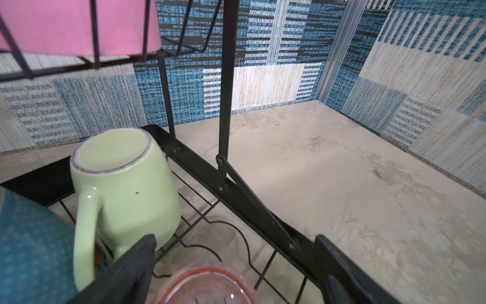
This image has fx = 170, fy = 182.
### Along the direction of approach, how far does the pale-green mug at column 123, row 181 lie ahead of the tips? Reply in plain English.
Measured along the approach axis, the fingertips are short of the pale-green mug at column 123, row 181 by 1.4 inches.

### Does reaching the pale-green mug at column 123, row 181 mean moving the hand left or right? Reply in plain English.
With respect to the fingers, the pale-green mug at column 123, row 181 is located on the left.

